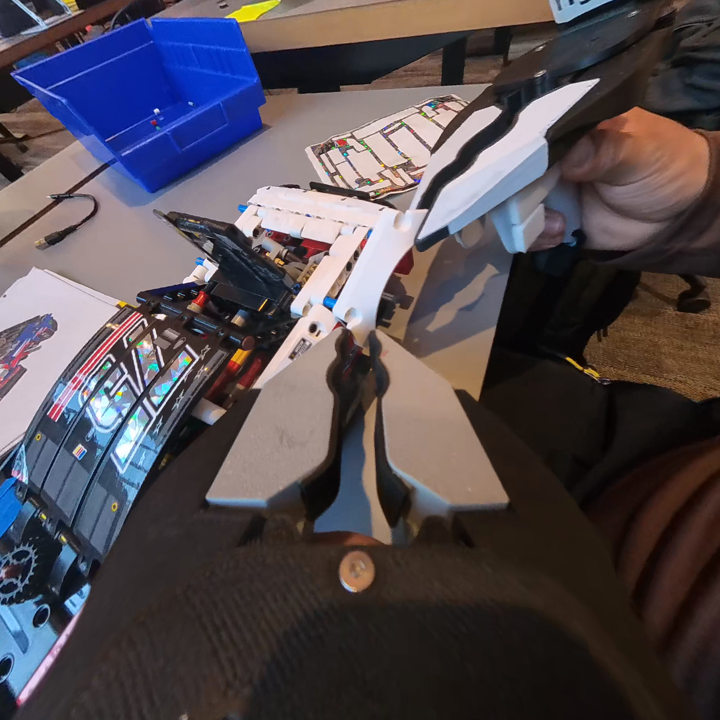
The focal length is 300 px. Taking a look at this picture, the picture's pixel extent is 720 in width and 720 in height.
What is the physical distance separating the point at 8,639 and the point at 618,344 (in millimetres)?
1182

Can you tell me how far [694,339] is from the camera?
0.85 metres

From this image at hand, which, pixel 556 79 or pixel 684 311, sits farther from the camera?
pixel 684 311

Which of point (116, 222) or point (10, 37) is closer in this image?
point (116, 222)

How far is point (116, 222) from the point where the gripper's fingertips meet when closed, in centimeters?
38.7

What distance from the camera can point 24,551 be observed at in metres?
0.12

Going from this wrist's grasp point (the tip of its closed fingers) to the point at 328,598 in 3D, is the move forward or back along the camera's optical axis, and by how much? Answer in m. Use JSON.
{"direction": "back", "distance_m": 0.106}

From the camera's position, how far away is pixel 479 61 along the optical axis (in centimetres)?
194.1

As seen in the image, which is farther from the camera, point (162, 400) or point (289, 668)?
point (162, 400)

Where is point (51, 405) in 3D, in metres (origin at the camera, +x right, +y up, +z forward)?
(-0.132, -0.020, 0.130)

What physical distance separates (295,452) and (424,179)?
149mm

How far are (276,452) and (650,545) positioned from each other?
18.5 centimetres

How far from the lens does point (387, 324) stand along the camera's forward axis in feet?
0.69

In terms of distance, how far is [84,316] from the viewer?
0.905 feet

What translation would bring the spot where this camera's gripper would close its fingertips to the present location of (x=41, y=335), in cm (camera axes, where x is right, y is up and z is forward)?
(-28.7, 0.8, 12.0)

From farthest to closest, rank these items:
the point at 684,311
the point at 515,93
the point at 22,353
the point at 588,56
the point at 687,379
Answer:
the point at 684,311
the point at 687,379
the point at 22,353
the point at 515,93
the point at 588,56

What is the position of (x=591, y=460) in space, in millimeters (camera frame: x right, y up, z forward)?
(165, -72, 216)

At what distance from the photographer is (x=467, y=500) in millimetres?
64

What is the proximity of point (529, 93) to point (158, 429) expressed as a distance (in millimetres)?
239

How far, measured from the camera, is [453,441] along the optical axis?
78 mm

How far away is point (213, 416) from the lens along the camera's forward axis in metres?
0.12

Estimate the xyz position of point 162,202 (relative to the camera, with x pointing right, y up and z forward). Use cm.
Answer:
(-24.0, 19.1, 36.7)

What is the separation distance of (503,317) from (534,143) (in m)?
0.60

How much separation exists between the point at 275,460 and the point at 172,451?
0.07 m

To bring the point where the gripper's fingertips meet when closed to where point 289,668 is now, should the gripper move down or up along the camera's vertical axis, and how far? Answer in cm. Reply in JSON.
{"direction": "down", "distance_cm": 5.6}

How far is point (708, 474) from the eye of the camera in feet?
0.50

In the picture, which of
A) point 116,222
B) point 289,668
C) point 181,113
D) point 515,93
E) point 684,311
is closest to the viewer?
point 289,668
